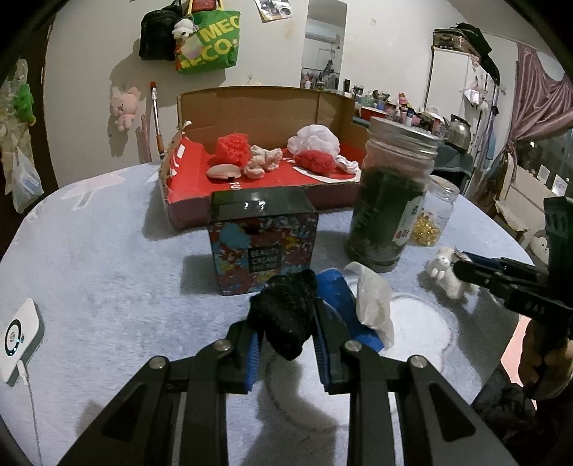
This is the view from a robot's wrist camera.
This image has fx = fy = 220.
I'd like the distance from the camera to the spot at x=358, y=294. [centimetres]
Approximately 13.1 centimetres.
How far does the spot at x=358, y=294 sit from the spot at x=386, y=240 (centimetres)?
6.0 centimetres
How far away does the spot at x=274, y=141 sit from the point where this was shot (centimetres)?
Roughly 42.3 centimetres from the viewpoint.
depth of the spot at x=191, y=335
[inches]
Approximately 5.0 inches.
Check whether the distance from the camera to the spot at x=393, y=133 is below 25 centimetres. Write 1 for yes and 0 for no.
1
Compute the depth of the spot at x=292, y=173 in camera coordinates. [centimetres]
The depth is 32.6 centimetres.
